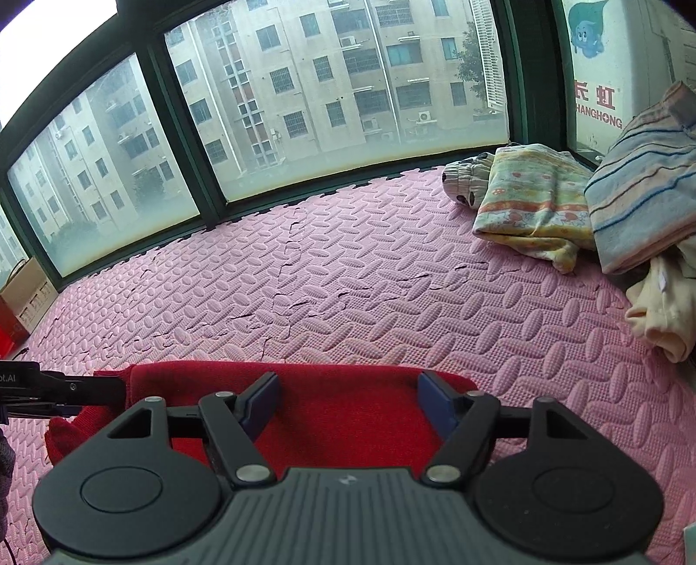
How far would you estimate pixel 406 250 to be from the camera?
33.3 centimetres

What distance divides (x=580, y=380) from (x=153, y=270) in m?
0.592

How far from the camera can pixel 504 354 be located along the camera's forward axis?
205 millimetres

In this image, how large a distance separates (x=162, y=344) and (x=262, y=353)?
0.142 metres

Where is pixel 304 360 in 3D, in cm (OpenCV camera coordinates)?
(-3.4, 4.6, 25.2)

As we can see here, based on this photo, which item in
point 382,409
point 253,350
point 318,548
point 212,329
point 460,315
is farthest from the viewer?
point 212,329

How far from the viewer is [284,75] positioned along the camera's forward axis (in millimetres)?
437

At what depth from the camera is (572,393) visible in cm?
16.4

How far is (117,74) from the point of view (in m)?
0.379

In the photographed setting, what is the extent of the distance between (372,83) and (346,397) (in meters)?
0.520

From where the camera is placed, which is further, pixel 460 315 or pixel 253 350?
pixel 253 350

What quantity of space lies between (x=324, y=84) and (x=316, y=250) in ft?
1.017

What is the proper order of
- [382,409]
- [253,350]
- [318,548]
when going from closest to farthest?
[318,548] → [382,409] → [253,350]

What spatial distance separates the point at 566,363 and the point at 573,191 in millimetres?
204

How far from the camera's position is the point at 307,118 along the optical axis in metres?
0.491

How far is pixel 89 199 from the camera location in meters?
0.544

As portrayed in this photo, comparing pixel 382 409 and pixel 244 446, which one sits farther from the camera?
pixel 382 409

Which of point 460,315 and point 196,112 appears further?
point 196,112

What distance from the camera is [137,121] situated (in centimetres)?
45.4

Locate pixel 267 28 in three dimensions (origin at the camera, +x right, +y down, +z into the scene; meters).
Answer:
(-0.129, -0.446, 0.375)

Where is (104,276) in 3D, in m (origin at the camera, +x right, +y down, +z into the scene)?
(-0.520, -0.053, 0.552)

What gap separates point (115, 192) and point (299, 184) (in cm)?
42.0

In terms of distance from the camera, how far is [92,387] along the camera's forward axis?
0.461 ft
